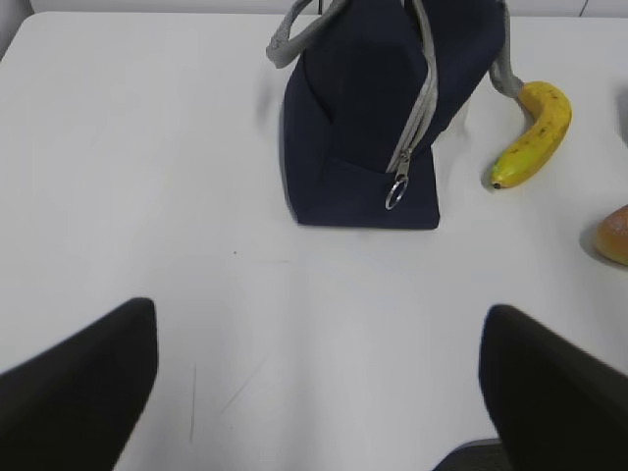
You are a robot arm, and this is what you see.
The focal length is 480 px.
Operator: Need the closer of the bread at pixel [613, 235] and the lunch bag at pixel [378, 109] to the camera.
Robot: the lunch bag
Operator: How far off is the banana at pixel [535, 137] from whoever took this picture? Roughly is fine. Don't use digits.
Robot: fifty-two centimetres
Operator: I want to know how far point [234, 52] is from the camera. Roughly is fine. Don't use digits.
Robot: sixty-three centimetres
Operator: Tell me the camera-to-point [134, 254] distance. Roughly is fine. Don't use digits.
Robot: forty-four centimetres
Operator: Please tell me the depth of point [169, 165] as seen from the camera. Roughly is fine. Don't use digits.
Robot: fifty-one centimetres
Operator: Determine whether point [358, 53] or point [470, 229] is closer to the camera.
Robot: point [358, 53]
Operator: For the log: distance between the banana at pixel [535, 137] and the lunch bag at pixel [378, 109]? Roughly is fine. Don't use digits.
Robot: twenty-five centimetres
